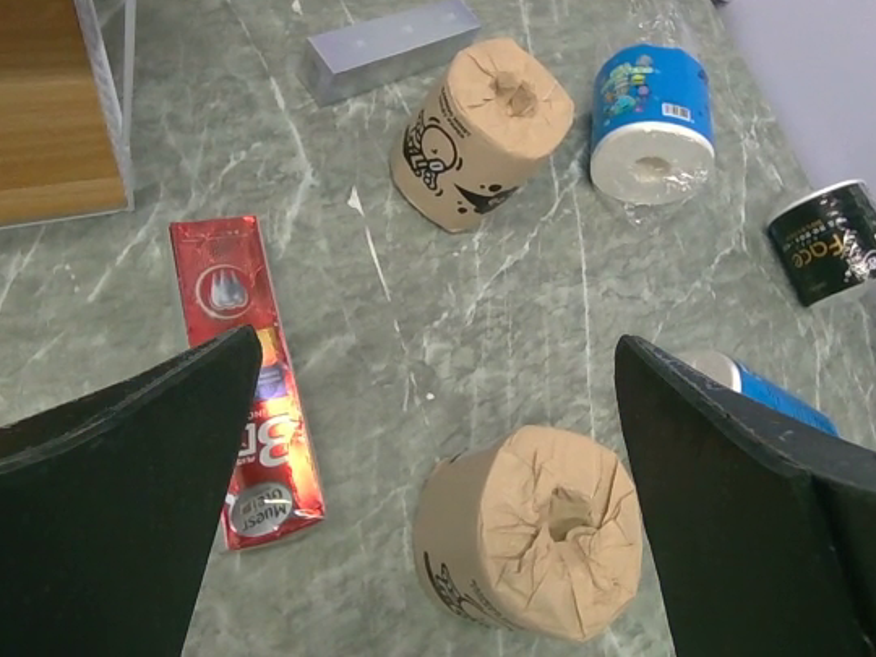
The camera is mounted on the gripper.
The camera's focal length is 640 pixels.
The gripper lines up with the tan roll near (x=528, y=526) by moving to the right.
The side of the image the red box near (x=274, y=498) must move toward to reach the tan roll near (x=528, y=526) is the right.
